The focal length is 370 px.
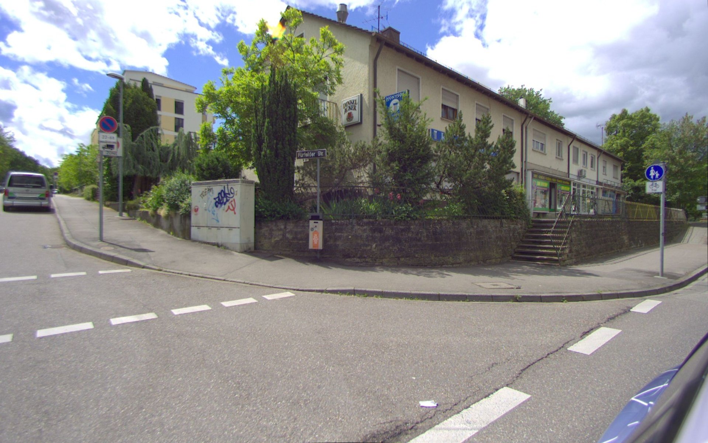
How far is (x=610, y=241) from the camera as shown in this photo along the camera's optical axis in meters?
15.4

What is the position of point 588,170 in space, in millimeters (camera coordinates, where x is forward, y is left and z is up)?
(31892, -20873, 3973)

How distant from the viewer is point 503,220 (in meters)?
12.4

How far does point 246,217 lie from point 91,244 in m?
3.89

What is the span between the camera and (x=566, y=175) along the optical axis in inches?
1038

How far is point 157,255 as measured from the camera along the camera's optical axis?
8391mm

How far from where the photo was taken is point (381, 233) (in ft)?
31.8

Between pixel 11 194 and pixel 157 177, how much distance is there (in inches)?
272

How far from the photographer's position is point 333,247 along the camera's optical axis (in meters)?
9.63

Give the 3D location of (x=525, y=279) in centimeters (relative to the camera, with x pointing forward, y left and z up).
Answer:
(818, -394, -134)

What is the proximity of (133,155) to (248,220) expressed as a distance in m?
12.7

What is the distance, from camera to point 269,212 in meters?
9.98

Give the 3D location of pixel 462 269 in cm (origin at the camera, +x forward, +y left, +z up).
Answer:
(931, -288, -128)

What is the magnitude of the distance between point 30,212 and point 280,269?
16.9 meters

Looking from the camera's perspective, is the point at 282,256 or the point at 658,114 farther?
the point at 658,114

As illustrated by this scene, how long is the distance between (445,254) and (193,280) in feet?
21.1

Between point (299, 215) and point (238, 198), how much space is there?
170cm

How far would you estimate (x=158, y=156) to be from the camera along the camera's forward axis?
785 inches

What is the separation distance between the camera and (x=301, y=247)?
9777mm

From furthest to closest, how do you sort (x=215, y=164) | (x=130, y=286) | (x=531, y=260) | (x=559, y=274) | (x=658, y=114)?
(x=658, y=114), (x=531, y=260), (x=215, y=164), (x=559, y=274), (x=130, y=286)

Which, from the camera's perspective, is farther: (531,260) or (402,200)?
(531,260)

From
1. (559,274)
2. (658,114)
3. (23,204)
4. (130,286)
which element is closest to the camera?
(130,286)

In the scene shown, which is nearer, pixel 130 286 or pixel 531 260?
pixel 130 286
